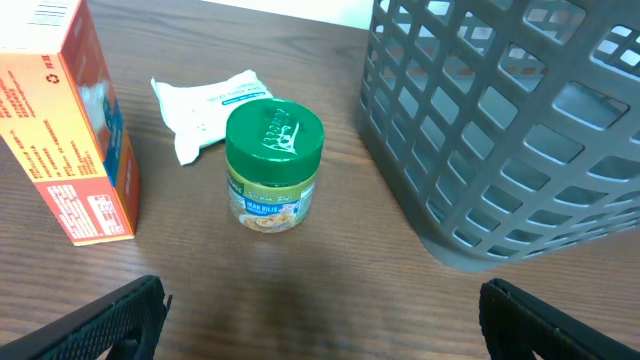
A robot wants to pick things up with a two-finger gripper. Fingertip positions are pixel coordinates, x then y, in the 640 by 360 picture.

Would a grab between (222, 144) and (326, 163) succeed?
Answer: Yes

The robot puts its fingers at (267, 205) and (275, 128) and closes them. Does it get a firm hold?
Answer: No

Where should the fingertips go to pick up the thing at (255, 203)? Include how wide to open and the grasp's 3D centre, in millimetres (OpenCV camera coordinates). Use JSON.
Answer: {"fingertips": [[212, 153], [331, 163]], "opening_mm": 86, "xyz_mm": [-36, -16, 237]}

